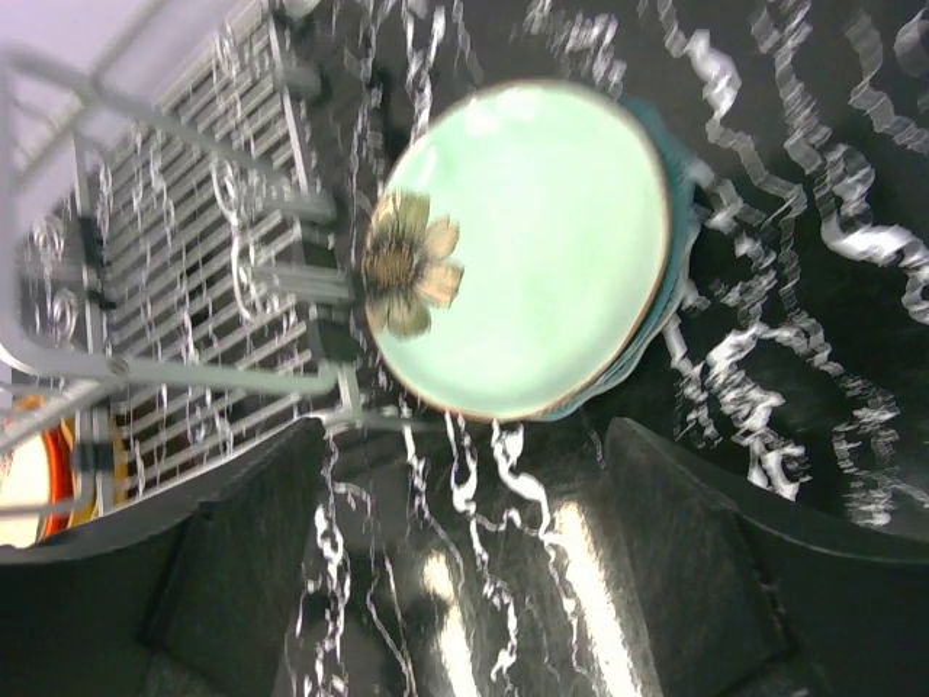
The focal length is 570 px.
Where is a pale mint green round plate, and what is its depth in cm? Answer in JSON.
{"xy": [517, 243], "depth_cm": 34.4}
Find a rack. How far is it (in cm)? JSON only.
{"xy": [176, 304], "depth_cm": 57.6}
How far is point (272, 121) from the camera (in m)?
0.525
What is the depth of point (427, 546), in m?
0.382
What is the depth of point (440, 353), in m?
0.353
